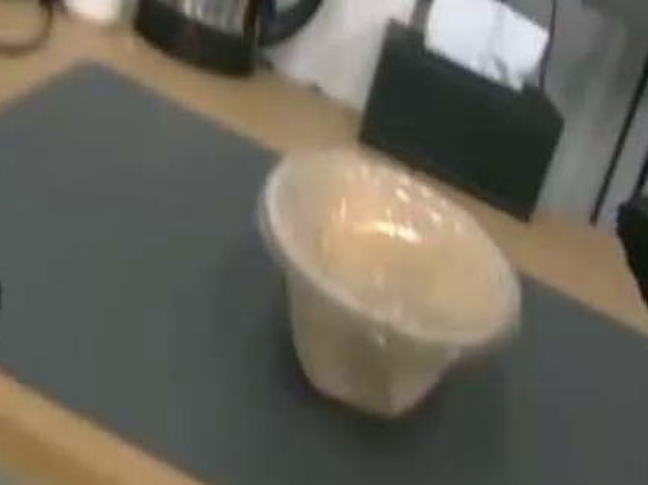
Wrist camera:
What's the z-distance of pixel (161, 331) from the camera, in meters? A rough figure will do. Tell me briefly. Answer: The depth of pixel (161, 331) is 0.41 m.
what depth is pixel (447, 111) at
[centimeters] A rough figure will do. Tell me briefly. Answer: Pixel (447, 111) lies at roughly 81 cm from the camera.
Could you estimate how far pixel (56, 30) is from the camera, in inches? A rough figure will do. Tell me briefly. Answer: Pixel (56, 30) appears at a camera distance of 29 in.
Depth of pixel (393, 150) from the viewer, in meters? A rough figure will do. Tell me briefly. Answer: The distance between the lens and pixel (393, 150) is 0.83 m.
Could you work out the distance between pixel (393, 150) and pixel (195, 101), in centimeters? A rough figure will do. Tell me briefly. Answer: The distance of pixel (393, 150) from pixel (195, 101) is about 23 cm.
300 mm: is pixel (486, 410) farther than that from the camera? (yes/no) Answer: Yes.
